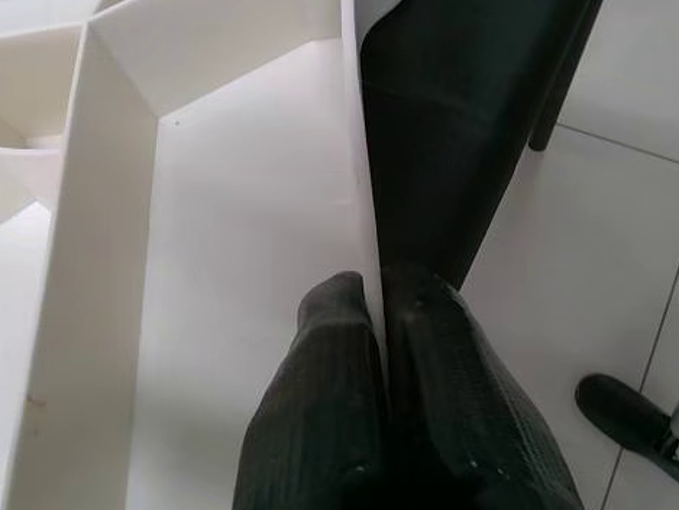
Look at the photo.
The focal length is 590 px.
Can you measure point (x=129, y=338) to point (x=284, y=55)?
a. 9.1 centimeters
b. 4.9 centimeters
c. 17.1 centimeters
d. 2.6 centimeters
a
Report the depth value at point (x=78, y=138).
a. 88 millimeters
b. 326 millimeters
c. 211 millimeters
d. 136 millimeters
d
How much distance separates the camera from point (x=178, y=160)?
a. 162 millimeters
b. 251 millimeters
a
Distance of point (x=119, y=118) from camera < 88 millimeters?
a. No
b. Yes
a
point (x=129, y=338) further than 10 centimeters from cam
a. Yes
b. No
a
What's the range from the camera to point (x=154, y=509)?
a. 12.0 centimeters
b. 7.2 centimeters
a
